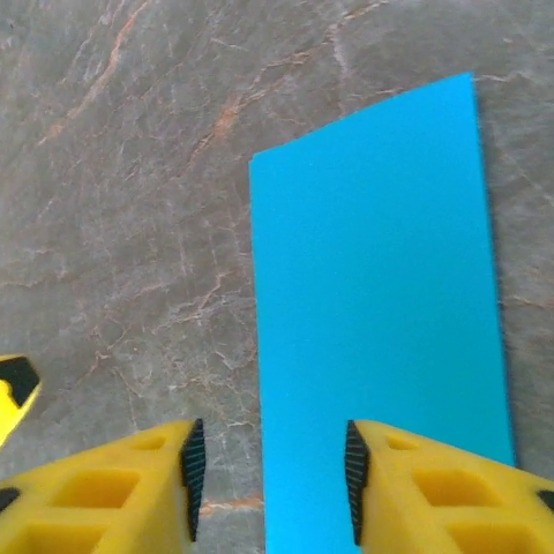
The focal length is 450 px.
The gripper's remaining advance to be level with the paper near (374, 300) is 0.070 m.
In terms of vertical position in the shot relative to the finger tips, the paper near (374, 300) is further up.
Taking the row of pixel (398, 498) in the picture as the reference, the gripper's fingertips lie above it.
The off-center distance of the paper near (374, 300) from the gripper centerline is 0.035 m to the right.
